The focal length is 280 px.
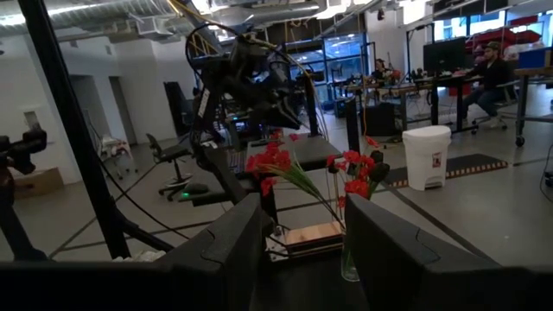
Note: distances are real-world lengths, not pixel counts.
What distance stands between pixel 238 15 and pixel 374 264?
20.021 feet

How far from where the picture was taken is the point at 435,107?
15.263 ft

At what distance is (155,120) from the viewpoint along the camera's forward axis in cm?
601.0

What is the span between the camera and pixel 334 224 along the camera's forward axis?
3.153ft

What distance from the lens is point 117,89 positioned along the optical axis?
5.828 metres

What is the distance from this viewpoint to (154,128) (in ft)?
19.794

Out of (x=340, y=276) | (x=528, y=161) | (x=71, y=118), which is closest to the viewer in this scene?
(x=71, y=118)

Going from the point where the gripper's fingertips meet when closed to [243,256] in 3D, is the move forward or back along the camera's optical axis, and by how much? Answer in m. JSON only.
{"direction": "back", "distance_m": 0.030}

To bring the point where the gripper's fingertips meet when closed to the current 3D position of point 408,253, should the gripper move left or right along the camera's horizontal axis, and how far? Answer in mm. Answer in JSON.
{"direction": "right", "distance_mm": 20}

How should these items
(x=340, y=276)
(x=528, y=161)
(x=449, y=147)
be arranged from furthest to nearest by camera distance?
(x=449, y=147)
(x=528, y=161)
(x=340, y=276)

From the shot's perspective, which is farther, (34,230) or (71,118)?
(34,230)

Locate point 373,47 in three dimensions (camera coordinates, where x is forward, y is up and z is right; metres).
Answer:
(5.841, 2.288, 1.978)

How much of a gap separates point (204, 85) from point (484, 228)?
248.8 centimetres

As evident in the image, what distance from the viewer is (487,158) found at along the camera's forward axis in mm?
3510

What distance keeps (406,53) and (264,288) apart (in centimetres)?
620.9

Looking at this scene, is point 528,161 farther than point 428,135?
Yes

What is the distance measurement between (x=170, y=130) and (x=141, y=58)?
1595 millimetres

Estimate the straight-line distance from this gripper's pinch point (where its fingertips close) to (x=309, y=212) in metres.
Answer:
2.880

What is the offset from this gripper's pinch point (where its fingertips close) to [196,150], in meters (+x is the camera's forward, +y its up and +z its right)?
(0.682, 0.036, -0.245)

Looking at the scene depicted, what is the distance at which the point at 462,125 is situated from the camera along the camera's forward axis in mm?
4750

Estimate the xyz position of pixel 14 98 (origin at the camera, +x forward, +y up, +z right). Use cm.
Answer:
(452.7, 95.0, -433.5)

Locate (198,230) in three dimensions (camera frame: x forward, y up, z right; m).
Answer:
(2.821, -0.740, -0.819)

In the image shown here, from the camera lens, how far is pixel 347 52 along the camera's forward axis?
5.868 meters

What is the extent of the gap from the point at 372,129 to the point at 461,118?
4.732ft

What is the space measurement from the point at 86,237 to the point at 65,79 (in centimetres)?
307.4

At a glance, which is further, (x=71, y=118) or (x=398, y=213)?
(x=398, y=213)

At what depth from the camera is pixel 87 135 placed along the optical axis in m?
0.658
